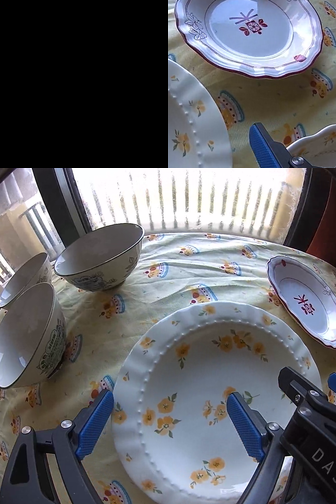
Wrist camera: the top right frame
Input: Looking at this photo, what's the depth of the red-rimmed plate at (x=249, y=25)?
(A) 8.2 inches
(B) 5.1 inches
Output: A
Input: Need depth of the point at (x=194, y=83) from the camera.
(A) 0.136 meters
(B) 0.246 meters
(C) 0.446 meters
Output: A
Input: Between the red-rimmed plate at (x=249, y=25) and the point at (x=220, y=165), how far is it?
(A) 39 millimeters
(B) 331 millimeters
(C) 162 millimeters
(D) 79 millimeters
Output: C
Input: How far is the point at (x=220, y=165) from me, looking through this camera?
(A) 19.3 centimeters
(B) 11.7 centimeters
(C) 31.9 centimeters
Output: B
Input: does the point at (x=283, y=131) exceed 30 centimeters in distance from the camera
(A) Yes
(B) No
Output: B
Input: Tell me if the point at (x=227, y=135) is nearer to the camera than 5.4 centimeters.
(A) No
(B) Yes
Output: A
